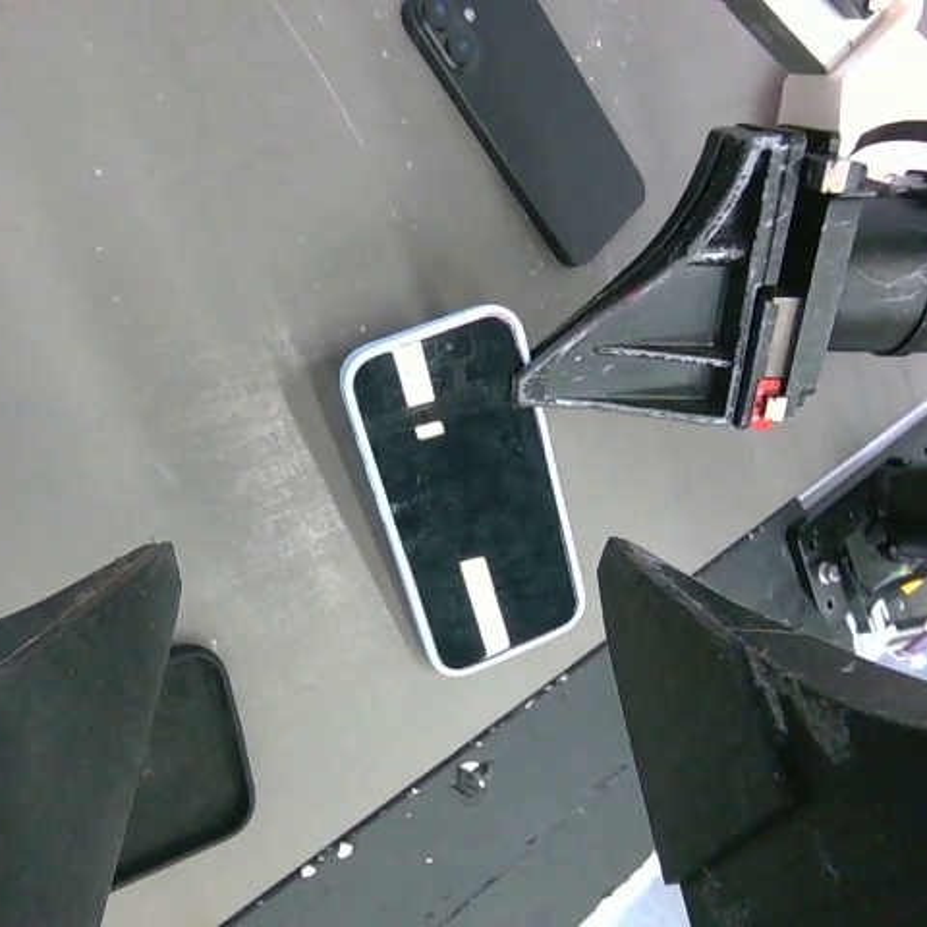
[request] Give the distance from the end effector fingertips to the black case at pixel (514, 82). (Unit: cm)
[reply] About 29.3cm.
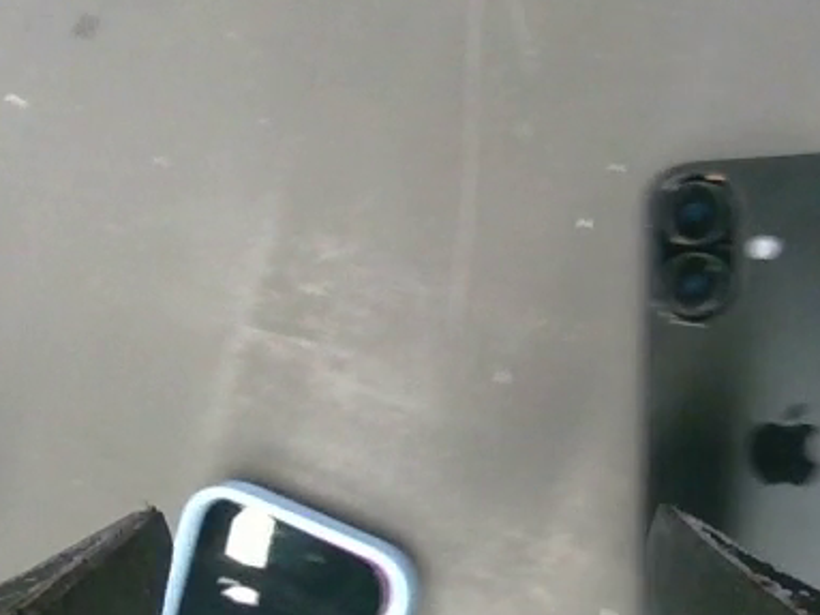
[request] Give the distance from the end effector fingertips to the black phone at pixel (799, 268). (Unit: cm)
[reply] About 12.6cm.
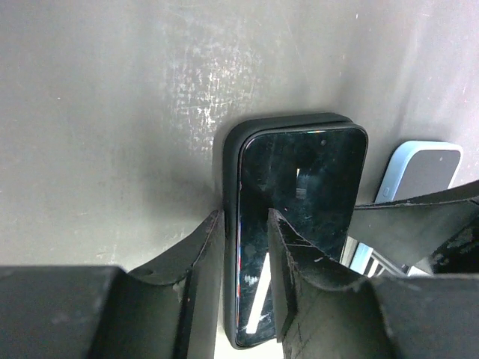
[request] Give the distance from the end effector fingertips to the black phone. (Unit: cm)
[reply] About 3.6cm.
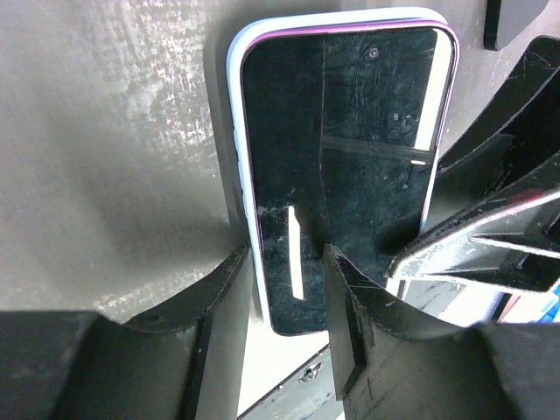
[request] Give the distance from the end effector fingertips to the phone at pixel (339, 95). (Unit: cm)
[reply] About 6.9cm.
